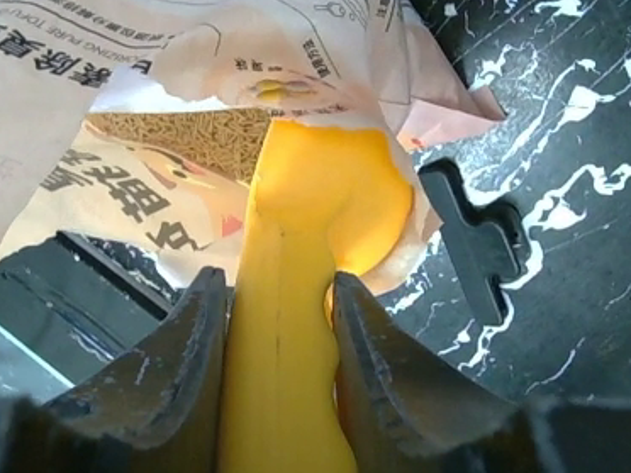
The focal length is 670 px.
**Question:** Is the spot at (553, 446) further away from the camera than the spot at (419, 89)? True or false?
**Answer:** False.

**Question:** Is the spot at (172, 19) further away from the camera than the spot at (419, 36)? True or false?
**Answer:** False.

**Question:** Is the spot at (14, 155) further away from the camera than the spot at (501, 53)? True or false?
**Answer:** False.

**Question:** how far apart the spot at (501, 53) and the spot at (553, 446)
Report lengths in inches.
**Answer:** 12.8 inches

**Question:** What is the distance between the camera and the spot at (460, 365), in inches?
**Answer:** Close to 16.6 inches.

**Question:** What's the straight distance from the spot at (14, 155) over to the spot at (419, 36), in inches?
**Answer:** It comes to 8.3 inches.

